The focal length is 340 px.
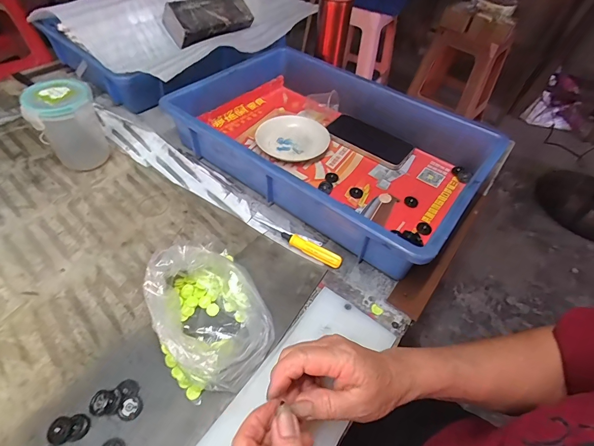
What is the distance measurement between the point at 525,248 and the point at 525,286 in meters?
0.160

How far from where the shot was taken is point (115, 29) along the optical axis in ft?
1.798

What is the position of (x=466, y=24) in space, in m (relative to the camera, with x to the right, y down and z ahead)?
(0.645, -0.753, 1.284)

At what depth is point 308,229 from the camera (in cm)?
45.0

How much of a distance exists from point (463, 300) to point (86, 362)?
1068 millimetres

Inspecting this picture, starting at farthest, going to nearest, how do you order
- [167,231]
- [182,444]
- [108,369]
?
[167,231], [108,369], [182,444]

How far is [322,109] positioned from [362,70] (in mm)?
1360

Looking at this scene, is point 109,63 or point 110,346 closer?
point 110,346

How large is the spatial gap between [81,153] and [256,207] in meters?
0.258

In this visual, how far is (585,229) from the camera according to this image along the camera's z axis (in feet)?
4.439

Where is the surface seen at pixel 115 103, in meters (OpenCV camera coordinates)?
(-0.314, -0.208, 0.586)

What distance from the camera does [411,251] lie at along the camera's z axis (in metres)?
0.341

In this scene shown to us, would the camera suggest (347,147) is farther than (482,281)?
No

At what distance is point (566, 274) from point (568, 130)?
81.8 cm

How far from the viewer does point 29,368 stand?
31.7 centimetres

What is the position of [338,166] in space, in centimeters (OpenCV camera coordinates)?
(6.4, -8.8, 52.8)

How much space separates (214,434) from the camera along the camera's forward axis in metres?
0.288

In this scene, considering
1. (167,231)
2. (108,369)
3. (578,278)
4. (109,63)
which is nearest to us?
(108,369)

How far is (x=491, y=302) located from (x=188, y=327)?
1042mm

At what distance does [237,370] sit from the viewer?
12.24 inches

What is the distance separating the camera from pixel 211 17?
58.5 cm

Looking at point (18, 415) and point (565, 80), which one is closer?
point (18, 415)

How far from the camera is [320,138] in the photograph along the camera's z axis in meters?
0.556
